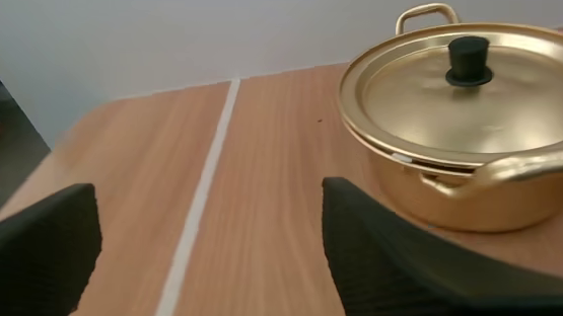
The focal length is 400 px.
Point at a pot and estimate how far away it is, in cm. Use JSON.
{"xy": [473, 195], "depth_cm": 20.1}
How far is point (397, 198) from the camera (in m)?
0.27
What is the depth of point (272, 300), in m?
0.25
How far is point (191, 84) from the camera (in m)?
0.53
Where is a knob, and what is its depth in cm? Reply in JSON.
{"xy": [469, 61], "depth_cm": 24.4}
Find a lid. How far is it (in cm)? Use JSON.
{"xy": [432, 99], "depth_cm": 25.1}
